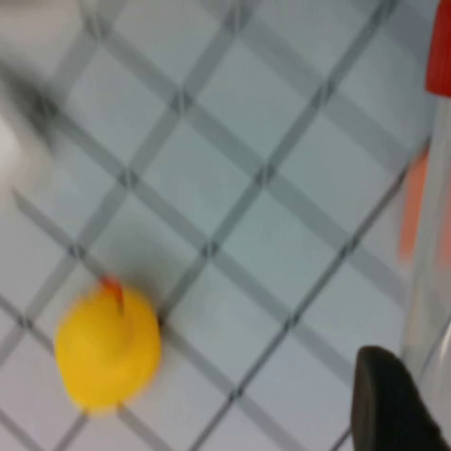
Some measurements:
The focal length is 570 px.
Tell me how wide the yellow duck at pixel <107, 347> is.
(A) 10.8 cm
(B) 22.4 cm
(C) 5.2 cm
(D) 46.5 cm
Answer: C
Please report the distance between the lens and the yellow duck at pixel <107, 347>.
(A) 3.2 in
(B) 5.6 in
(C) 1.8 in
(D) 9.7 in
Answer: D
